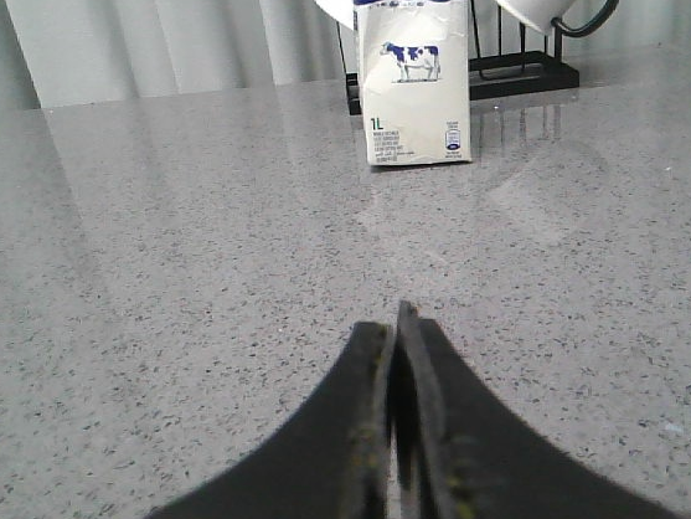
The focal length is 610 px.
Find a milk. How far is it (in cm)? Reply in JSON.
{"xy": [411, 10], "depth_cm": 38.6}
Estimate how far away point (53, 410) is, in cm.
23.4
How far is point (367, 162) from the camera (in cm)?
42.9
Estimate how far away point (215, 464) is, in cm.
20.1
